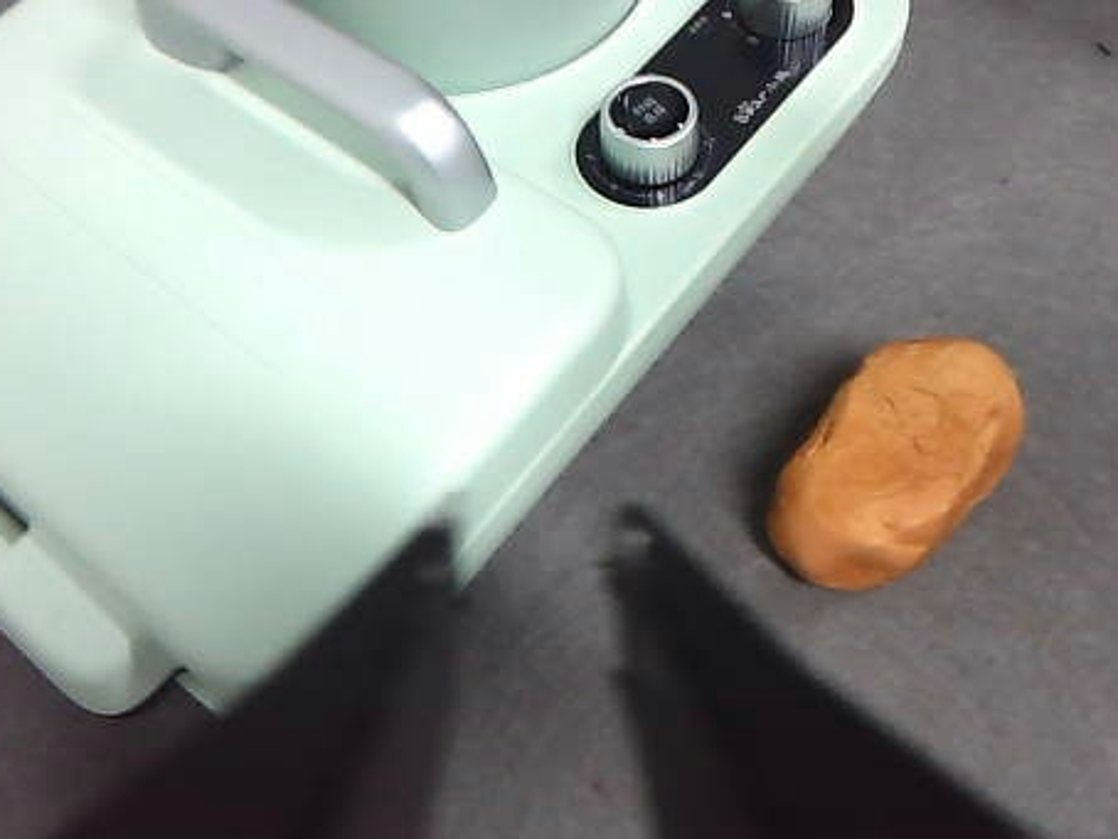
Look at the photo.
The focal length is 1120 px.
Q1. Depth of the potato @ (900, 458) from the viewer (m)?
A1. 0.329 metres

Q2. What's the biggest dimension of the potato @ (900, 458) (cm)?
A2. 9.0 centimetres

